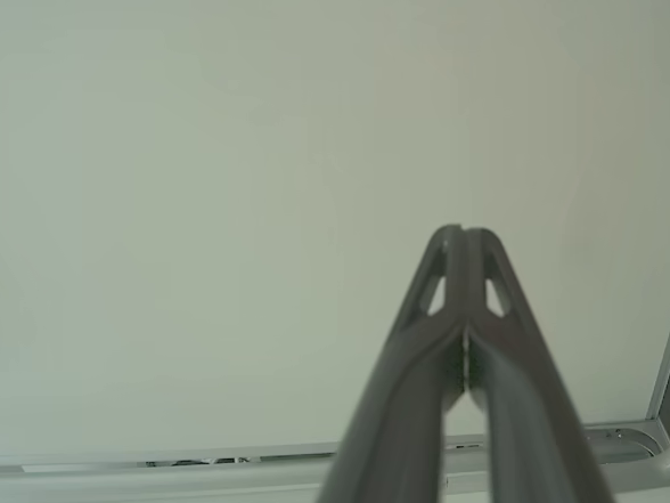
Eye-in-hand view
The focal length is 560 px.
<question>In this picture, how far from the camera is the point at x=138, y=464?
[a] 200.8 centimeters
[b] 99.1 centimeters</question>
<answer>[b] 99.1 centimeters</answer>
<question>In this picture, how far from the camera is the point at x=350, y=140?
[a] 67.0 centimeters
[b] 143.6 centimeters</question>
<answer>[a] 67.0 centimeters</answer>
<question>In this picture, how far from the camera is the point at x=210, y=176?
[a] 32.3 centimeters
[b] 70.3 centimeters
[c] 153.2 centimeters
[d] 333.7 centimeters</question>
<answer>[b] 70.3 centimeters</answer>
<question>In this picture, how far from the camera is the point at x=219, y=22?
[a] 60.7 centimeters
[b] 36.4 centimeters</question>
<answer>[a] 60.7 centimeters</answer>
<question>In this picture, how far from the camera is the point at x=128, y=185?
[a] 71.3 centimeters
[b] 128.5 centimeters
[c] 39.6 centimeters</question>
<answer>[a] 71.3 centimeters</answer>
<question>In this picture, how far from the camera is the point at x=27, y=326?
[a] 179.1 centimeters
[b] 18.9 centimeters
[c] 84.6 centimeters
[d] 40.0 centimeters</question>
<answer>[c] 84.6 centimeters</answer>
